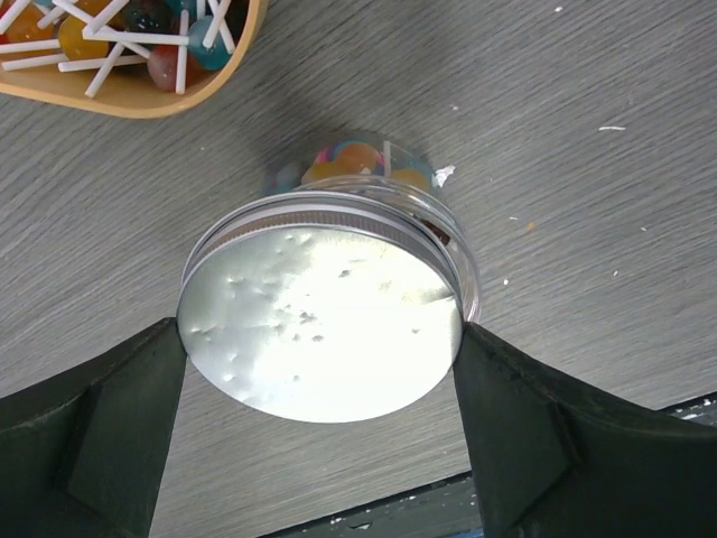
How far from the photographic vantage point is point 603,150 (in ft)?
0.647

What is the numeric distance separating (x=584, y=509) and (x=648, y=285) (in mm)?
191

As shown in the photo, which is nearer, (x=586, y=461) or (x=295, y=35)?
(x=586, y=461)

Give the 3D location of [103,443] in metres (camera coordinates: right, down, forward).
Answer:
(-0.050, 0.034, 0.090)

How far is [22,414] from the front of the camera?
73 millimetres

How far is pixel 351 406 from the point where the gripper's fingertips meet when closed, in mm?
32

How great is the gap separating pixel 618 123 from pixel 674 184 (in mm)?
40

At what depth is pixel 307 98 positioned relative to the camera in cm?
18.1

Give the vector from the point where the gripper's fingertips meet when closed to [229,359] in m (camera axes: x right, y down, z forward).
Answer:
(-0.027, 0.009, -0.001)

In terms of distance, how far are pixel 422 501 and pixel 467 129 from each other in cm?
25.3

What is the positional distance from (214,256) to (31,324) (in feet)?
0.570

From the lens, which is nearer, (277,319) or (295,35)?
(277,319)

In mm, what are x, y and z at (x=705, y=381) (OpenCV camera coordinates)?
(187, 61, 272)

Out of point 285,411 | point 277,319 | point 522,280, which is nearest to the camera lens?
point 277,319

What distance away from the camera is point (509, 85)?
182 millimetres

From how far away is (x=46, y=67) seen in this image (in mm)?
142

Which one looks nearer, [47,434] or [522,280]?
[47,434]

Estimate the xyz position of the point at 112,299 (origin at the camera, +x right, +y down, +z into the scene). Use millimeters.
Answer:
(-121, 15, 229)

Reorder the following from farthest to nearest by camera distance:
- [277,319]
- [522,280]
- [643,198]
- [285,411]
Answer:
[522,280] > [643,198] > [285,411] > [277,319]

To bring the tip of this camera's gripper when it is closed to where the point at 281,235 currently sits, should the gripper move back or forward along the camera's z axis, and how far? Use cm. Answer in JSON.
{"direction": "back", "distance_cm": 2.8}

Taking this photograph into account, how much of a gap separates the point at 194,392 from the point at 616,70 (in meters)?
0.249

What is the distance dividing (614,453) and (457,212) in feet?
0.495

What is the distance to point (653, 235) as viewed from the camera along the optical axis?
22.0 centimetres

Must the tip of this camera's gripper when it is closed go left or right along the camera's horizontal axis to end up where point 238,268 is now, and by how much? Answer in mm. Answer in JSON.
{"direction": "left", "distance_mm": 19}

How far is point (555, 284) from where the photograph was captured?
232mm

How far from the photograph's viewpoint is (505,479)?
105mm

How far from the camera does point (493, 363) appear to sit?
0.114 meters
